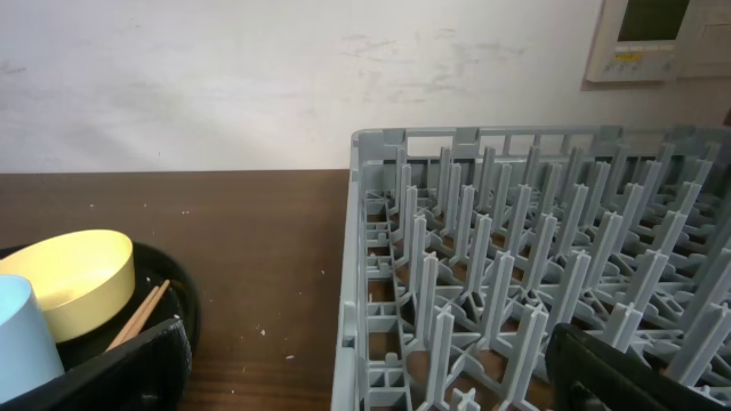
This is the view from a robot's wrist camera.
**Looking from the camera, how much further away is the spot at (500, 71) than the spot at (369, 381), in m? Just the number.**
0.301

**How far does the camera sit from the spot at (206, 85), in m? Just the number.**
0.568

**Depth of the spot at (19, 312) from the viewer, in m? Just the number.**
0.227

